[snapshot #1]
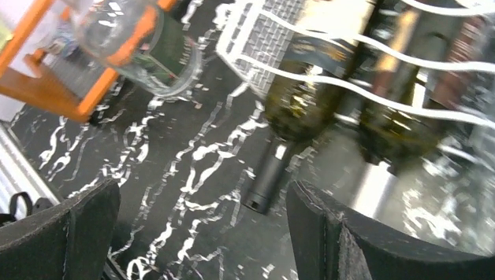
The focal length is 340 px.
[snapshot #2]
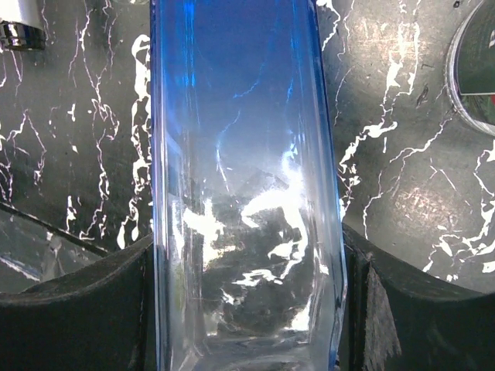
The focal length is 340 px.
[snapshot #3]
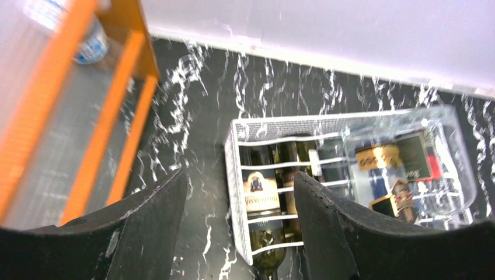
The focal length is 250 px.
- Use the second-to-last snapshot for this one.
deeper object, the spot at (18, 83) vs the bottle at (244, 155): spot at (18, 83)
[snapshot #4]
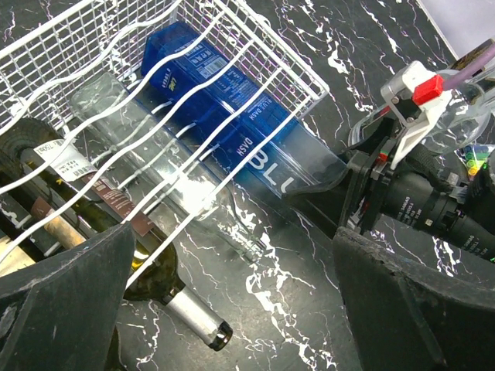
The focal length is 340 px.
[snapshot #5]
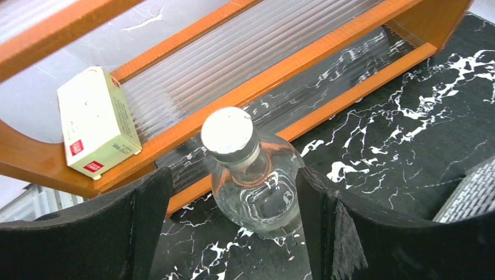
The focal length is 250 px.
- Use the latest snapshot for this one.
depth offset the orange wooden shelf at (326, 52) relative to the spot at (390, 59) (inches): -6
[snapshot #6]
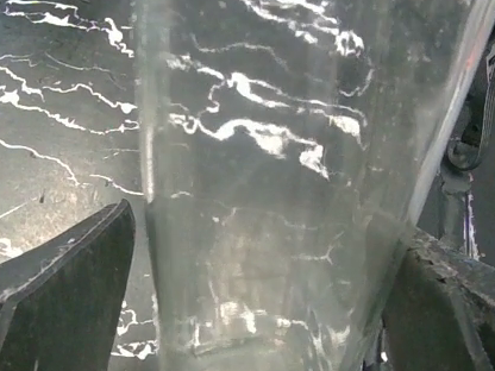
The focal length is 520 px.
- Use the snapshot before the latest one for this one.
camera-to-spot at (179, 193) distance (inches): 15
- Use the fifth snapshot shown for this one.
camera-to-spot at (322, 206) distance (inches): 4
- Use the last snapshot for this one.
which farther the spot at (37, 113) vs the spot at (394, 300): spot at (37, 113)
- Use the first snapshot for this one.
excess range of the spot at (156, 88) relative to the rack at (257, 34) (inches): 4
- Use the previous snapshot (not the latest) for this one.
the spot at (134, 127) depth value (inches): 10
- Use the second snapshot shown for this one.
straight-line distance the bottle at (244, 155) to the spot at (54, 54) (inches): 11
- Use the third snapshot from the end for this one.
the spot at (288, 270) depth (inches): 17
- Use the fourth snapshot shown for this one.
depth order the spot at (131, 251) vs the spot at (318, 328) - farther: spot at (318, 328)
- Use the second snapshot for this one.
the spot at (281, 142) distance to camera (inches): 4
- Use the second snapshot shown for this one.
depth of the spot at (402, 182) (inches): 9
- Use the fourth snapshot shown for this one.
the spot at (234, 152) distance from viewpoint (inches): 15
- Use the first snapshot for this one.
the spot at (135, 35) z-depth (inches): 14
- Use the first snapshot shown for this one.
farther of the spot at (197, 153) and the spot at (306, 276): spot at (197, 153)
